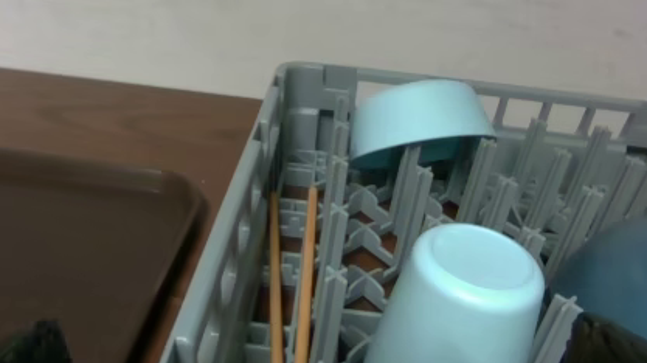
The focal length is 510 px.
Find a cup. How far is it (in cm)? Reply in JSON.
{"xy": [458, 311], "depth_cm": 20.2}
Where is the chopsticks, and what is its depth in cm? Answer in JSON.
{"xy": [303, 318], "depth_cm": 29.8}
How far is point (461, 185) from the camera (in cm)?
42.6
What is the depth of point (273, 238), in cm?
35.4
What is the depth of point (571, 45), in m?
0.555
